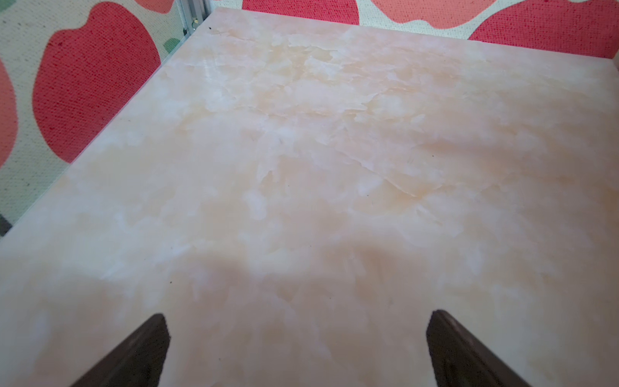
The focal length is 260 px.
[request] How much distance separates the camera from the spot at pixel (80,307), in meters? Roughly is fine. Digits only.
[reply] 0.14
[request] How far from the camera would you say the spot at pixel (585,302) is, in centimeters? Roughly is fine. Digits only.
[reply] 17
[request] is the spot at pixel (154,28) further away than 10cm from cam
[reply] yes
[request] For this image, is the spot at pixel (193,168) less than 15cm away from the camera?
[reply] no
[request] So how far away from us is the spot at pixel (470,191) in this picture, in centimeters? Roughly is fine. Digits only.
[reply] 21
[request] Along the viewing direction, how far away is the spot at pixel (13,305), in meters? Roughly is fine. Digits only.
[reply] 0.14
